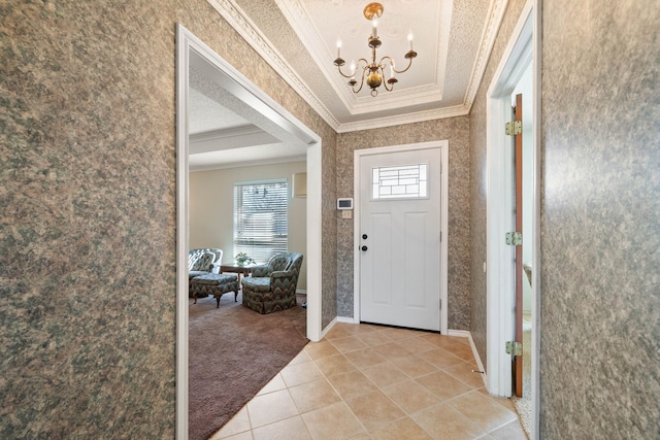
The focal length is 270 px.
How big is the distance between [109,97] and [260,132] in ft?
10.3

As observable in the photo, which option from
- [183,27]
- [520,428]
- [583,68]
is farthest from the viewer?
[520,428]

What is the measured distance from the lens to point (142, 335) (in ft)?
3.74

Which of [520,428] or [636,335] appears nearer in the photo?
[636,335]

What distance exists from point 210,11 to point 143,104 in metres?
0.77

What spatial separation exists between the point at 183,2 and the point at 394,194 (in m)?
2.63

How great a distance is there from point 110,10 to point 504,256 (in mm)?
2510

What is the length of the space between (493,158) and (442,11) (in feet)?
3.41

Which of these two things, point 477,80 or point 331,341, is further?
point 331,341

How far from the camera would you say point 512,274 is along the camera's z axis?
6.25 ft

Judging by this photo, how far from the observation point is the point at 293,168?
5.16m

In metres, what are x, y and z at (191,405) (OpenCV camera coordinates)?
(-0.96, 1.29, 1.85)

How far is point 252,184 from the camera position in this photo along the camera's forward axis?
5.59 metres

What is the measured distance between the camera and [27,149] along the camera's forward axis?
0.81 m

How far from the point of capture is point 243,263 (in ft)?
17.0

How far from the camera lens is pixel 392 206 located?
10.8 ft

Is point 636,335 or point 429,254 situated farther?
point 429,254

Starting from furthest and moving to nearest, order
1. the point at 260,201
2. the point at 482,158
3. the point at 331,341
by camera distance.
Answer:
the point at 260,201, the point at 331,341, the point at 482,158

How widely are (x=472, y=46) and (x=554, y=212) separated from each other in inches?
66.2

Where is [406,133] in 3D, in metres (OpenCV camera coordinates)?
(0.94, -1.06, 3.26)

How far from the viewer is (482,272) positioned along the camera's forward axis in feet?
7.38

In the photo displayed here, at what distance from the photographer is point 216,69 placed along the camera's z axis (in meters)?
1.55

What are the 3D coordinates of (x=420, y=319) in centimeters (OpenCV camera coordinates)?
(108, 120, 320)
